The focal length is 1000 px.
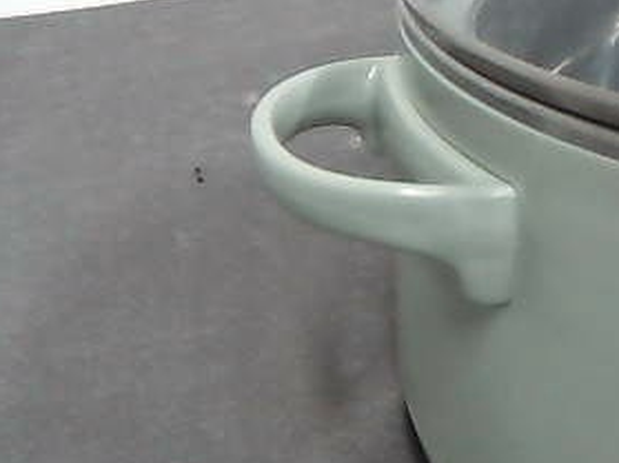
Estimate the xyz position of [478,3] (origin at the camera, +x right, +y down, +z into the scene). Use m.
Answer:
(0.041, -0.055, 0.246)

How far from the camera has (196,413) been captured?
0.328 metres

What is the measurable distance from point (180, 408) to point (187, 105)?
258mm

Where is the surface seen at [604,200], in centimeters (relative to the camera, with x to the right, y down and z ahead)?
(4.7, -0.5, 16.2)

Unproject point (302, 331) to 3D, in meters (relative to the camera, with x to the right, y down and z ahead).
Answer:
(-0.002, 0.036, 0.361)

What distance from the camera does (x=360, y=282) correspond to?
385mm

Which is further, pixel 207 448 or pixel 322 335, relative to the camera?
pixel 322 335

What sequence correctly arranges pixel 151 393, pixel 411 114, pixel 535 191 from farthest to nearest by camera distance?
1. pixel 151 393
2. pixel 411 114
3. pixel 535 191

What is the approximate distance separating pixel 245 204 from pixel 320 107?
8.66 inches

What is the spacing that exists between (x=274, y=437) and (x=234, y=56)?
1.137 feet

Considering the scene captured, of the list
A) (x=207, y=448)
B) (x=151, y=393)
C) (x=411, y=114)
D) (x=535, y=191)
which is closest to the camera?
(x=535, y=191)

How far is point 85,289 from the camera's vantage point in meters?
0.401

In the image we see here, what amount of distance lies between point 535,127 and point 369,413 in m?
0.168

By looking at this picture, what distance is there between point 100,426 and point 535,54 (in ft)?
0.587

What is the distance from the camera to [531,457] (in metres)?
0.202

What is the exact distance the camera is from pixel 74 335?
14.69 inches

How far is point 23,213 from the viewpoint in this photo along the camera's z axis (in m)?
0.463

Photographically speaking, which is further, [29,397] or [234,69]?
[234,69]

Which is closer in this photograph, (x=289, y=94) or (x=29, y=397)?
(x=289, y=94)

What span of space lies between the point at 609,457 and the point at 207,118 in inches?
15.07

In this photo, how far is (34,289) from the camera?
15.93 inches

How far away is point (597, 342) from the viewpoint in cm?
17.4

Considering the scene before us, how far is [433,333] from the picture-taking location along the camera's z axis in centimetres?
22.6
